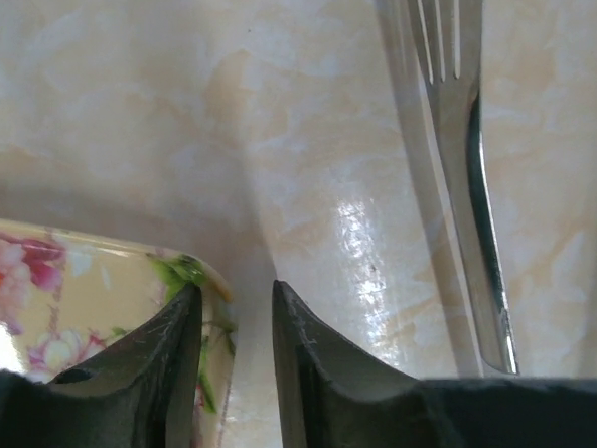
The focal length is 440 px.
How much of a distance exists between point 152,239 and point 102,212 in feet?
0.062

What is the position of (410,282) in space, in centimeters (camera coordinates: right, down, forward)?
(3.9, 2.1, 15.9)

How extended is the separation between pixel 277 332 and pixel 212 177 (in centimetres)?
5.5

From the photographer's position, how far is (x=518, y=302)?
0.541ft

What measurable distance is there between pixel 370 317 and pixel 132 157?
0.327ft

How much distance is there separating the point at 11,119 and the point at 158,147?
0.049 metres

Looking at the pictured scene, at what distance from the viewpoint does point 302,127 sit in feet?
0.474

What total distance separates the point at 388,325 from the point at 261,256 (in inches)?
2.07

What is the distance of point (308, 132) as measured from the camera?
145 mm

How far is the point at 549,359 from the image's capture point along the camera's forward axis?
0.560 feet

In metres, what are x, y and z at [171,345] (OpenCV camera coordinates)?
(-0.027, 0.026, 0.090)

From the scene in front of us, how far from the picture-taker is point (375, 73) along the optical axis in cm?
14.5

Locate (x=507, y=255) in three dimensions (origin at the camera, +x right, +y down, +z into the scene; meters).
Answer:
(0.073, 0.011, 0.161)

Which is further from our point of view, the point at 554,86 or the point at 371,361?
the point at 554,86

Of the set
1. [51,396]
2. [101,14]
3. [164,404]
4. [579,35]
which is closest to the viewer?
[51,396]

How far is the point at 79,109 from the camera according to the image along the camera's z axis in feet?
0.440

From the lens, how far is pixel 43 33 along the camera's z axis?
129 millimetres

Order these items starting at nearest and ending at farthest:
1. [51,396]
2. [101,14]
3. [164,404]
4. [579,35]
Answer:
1. [51,396]
2. [164,404]
3. [101,14]
4. [579,35]

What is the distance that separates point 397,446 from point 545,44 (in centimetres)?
15.2

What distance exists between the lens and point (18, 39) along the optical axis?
0.128m

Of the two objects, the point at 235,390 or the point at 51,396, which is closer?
the point at 51,396

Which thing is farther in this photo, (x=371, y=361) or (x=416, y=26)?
(x=416, y=26)

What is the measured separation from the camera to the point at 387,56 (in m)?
0.144
